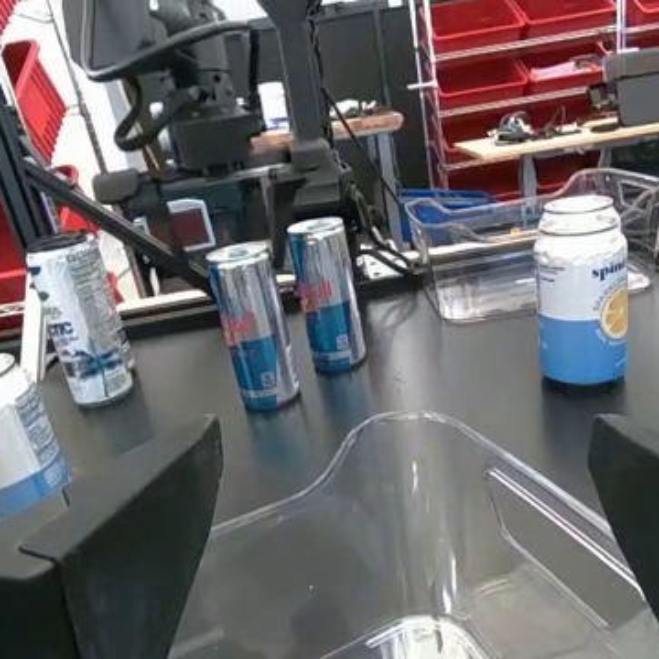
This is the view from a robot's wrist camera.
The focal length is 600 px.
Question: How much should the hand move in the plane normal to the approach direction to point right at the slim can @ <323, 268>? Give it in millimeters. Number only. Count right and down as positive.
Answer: -35, 77

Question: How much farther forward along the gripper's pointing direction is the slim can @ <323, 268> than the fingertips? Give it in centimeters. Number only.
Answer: 42.4

